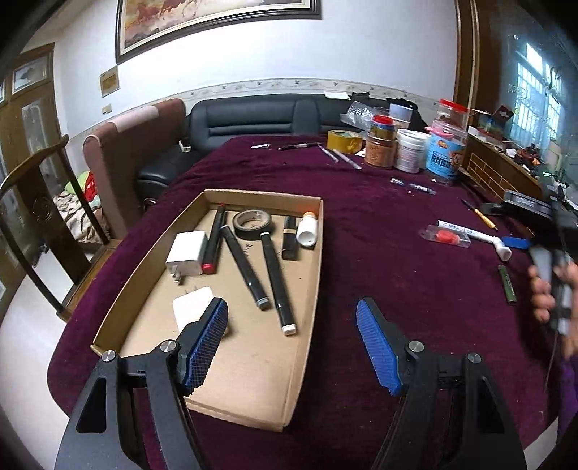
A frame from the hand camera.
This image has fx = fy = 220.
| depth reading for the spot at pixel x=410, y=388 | 5 cm |
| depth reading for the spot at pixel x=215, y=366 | 17 cm |
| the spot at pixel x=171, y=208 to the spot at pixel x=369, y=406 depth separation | 22 cm |
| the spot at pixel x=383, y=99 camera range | 132 cm |
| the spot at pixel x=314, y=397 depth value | 16 cm |
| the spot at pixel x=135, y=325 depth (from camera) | 19 cm |
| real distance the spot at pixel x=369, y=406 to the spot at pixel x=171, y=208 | 42 cm |
